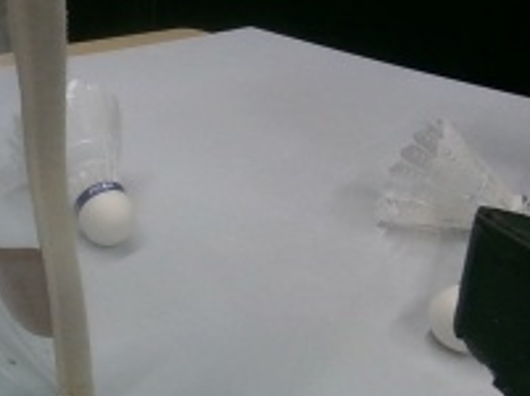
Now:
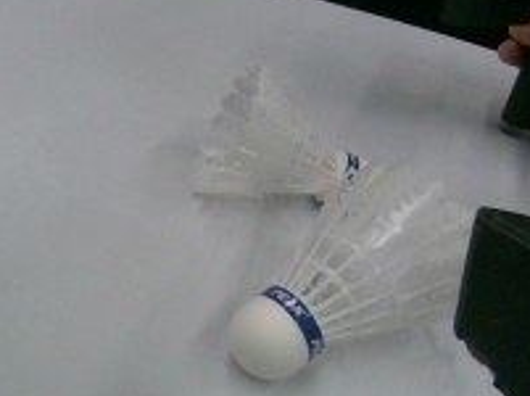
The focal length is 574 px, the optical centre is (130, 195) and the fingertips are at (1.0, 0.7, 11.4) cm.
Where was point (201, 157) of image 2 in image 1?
[382, 197]
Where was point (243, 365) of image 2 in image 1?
[441, 338]
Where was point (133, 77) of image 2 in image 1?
[312, 137]
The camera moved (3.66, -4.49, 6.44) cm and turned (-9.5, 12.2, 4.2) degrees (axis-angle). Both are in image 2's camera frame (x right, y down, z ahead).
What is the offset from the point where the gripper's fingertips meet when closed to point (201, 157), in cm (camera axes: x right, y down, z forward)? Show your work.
In image 1: (382, 197)
Lens distortion: small
With the camera's turn undone = (382, 197) rotated by (9.5, -12.2, -4.2) degrees = (245, 90)
Disparity in y = 90 - 157 = -67 px
Pixels from centre = 90 - 195 = -105 px
Depth = (focal length × move down - pixels from centre × move ahead) / disparity = (574 × (-4.49) - (-105) × 6.44) / (-67) = (-2577.26 - (-676.2)) / (-67) = -1901.06 / (-67) = 28.4 cm
Right of the camera = (x - centre x) × depth / focal length = (201 - 130) × 28.4 / 574 = 3.5 cm
Down from the camera = (y - centre y) × depth / focal length = (157 - 195) × 28.4 / 574 = -1.9 cm
From the fingertips = (right, down, depth) - fingertips = (3.5, -1.9, 28.4) - (1.0, 0.7, 11.4) = (2.5, -2.6, 17.0) cm
Would the fingertips close on that exact spot? no
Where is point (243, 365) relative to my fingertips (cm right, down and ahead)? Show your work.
In image 1: (441, 338)
Lens distortion: small
With the camera's turn undone = (441, 338) rotated by (9.5, -12.2, -4.2) degrees = (297, 216)
Disparity in y = 216 - 365 = -149 px
Pixels from centre = 216 - 195 = 21 px
Depth = (focal length × move down - pixels from centre × move ahead) / disparity = (574 × (-4.49) - 21 × 6.44) / (-149) = (-2577.26 - 135.24) / (-149) = -2712.5 / (-149) = 18.2 cm
Right of the camera = (x - centre x) × depth / focal length = (243 - 130) × 18.2 / 574 = 3.6 cm
Down from the camera = (y - centre y) × depth / focal length = (365 - 195) × 18.2 / 574 = 5.4 cm
From the fingertips = (right, down, depth) - fingertips = (3.6, 5.4, 18.2) - (1.0, 0.7, 11.4) = (2.6, 4.7, 6.8) cm
Would the fingertips close on that exact spot? no
